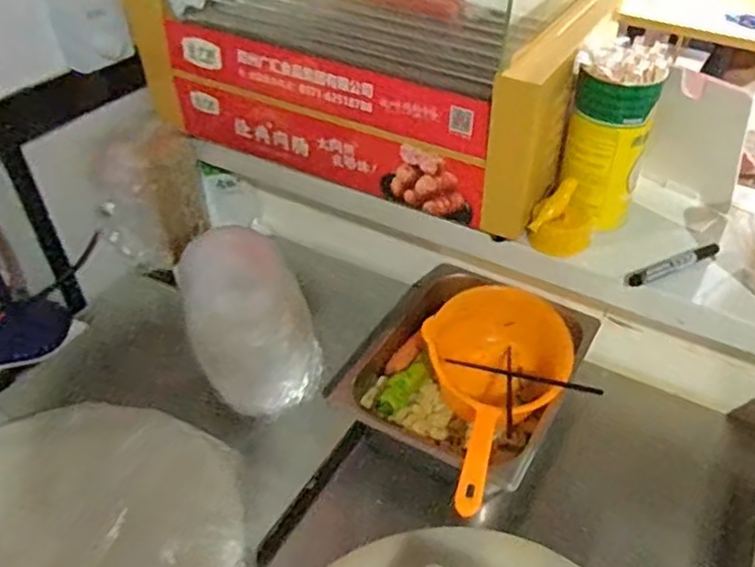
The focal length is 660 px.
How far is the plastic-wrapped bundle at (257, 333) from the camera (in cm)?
84.2
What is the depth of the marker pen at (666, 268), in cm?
81.0
